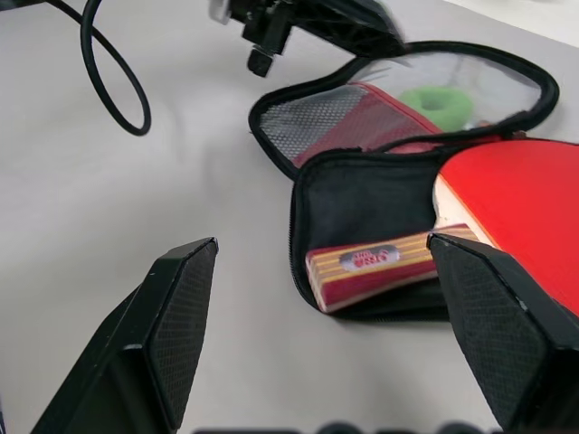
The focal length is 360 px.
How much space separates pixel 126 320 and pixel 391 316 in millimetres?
146

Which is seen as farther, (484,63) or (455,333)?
(484,63)

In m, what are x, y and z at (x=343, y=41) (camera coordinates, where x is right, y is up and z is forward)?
(0.036, 0.106, 0.213)

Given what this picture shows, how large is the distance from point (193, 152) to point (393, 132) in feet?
0.521

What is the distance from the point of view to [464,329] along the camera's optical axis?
0.085 meters

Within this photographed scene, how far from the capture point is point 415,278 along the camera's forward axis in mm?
174

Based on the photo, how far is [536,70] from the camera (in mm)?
321

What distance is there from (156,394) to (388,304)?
138mm

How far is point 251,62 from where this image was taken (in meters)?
0.222

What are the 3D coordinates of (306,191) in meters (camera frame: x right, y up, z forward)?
(0.014, 0.016, 0.227)

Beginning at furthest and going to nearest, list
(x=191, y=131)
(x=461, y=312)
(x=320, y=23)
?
(x=191, y=131) > (x=320, y=23) > (x=461, y=312)

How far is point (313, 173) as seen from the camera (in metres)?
0.233

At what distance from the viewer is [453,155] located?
238 millimetres

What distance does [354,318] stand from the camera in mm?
188

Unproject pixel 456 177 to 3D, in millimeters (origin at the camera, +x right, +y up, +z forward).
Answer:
(109, 24, 222)

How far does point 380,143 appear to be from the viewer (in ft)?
0.860

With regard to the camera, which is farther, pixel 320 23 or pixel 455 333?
pixel 320 23

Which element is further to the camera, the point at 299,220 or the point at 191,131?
the point at 191,131

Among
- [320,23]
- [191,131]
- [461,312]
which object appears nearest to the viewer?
[461,312]

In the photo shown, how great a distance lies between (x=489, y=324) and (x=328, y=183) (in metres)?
0.164

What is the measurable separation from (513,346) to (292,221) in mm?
155

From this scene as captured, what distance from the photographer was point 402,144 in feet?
0.826

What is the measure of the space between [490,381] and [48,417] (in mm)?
81
